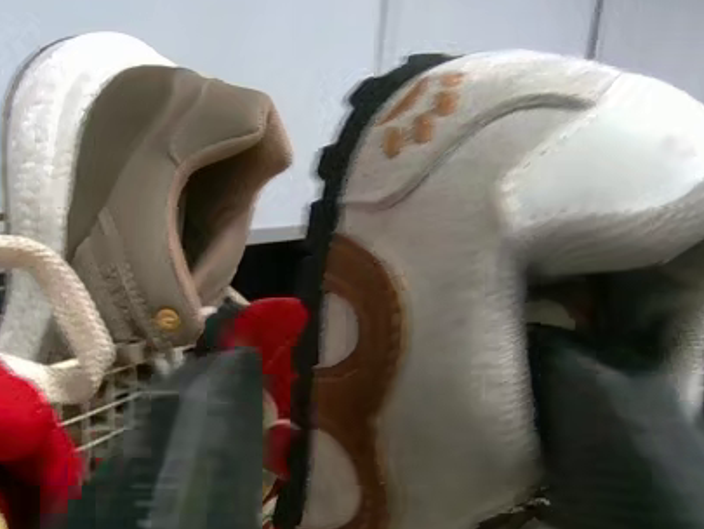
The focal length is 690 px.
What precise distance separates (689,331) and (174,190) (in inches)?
8.47

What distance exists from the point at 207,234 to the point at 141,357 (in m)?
0.084

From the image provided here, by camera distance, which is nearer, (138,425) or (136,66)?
(138,425)

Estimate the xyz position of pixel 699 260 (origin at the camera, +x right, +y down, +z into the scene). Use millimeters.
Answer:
(43, 0, 87)

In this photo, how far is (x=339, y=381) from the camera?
10.2 cm

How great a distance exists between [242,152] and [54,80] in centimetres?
8.9

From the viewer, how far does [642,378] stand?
0.077 metres

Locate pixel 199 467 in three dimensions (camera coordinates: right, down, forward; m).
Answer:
(-0.015, 0.020, 0.065)

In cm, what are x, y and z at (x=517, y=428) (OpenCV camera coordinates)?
(2.1, 2.1, 8.6)

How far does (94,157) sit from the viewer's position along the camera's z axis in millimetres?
280

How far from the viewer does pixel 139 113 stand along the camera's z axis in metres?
0.280

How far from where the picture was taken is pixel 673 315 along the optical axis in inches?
3.45

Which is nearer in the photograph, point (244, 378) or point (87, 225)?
point (244, 378)

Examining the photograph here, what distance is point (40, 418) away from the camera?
13.7 cm

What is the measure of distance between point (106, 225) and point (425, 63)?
184 mm

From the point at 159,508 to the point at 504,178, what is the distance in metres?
0.058

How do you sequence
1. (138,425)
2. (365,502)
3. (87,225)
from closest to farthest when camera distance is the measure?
1. (138,425)
2. (365,502)
3. (87,225)

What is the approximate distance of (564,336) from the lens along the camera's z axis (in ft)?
0.290

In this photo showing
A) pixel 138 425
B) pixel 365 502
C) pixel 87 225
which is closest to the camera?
pixel 138 425

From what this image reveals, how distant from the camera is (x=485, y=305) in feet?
0.289

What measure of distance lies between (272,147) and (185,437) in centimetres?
23.8

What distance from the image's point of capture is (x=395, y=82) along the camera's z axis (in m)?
0.112
